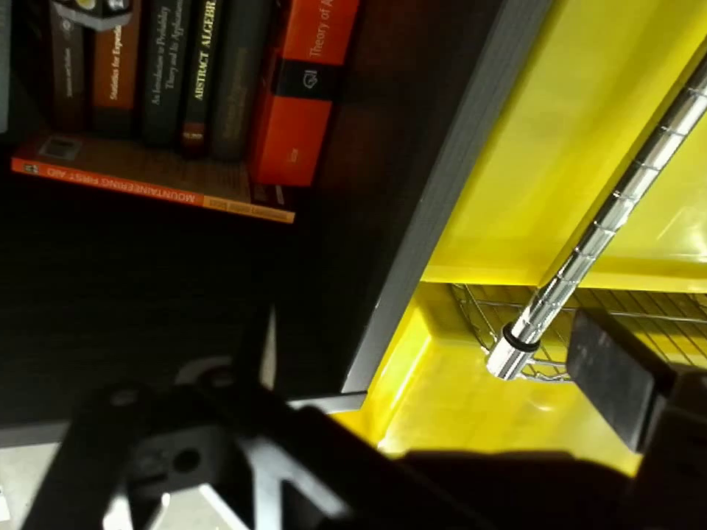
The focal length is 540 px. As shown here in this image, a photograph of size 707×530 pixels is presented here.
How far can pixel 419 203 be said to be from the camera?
1.070 ft

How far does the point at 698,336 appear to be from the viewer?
2.164ft

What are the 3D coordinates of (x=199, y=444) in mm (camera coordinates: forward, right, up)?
(111, -32, -37)

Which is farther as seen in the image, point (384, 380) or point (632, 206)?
point (384, 380)

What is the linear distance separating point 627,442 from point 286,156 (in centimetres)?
37.9

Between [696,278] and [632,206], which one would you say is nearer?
[632,206]

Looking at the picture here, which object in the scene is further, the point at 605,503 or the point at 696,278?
the point at 696,278

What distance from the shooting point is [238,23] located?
396mm

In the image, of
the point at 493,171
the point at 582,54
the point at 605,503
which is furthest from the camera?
the point at 493,171

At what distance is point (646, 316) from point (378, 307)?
43.6 cm

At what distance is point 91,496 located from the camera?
8.0 cm

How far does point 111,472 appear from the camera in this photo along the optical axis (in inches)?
3.33

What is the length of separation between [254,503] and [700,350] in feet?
2.225

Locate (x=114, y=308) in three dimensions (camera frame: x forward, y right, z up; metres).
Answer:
(0.446, -0.202, -0.036)

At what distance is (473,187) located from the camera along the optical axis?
0.402m

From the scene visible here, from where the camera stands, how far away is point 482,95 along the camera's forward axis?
285 millimetres

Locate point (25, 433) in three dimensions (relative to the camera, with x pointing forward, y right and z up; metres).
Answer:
(0.352, -0.221, -0.114)

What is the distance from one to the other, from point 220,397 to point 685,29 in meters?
0.386

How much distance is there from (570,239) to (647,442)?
36.8cm

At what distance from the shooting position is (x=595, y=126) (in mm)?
390

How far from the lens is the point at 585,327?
15.5cm

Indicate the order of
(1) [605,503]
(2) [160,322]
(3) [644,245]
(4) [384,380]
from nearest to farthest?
(1) [605,503] < (2) [160,322] < (3) [644,245] < (4) [384,380]

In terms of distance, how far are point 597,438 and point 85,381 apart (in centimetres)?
61.1
